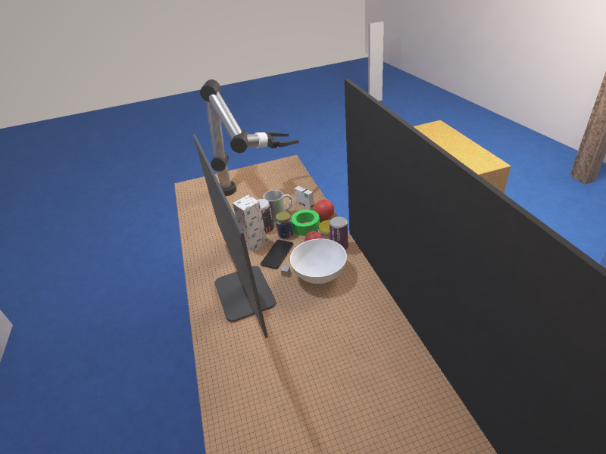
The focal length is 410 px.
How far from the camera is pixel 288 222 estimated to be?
1590 millimetres

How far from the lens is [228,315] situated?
4.374 ft

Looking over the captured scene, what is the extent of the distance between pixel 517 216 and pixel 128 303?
221.6 cm

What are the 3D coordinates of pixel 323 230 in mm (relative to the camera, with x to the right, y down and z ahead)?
(78, 13, 1598)

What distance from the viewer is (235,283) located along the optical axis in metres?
1.45

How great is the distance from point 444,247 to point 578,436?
0.68 metres

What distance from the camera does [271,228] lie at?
166.9cm

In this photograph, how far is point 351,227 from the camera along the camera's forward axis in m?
2.56

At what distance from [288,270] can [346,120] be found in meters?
1.03

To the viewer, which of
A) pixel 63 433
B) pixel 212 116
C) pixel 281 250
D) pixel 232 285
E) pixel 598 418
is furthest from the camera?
pixel 63 433

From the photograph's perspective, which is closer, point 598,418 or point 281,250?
point 598,418

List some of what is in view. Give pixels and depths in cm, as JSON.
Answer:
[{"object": "bowl", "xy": [318, 260], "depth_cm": 150.1}, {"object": "monitor", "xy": [232, 281], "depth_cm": 145.6}, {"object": "mug", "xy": [276, 204], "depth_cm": 167.1}]

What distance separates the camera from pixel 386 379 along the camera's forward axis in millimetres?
1115

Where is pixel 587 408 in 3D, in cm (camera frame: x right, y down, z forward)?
(71.5, 45.6, 103.3)

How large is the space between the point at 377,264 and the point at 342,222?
863mm

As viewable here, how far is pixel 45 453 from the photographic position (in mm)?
1823

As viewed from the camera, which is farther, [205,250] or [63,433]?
[63,433]

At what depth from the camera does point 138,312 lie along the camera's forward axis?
244.2 cm
